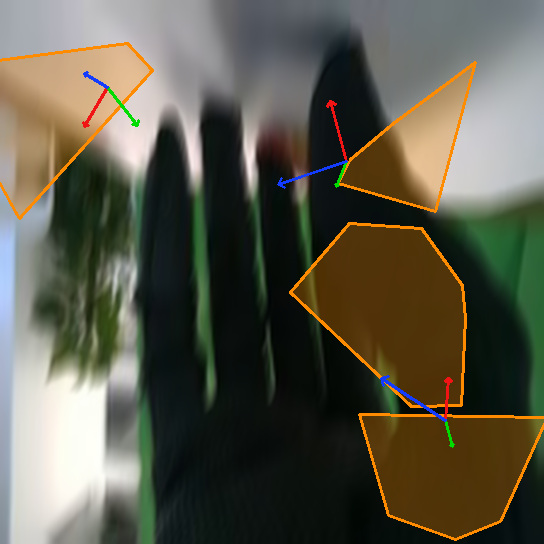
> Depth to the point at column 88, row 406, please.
about 3.02m
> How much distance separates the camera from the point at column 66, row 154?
about 2.35m
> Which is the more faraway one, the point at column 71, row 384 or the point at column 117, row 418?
the point at column 117, row 418
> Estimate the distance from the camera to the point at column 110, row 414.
about 3.54m
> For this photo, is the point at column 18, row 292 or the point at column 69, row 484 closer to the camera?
the point at column 18, row 292
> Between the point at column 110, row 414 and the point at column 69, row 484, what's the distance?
about 0.74m
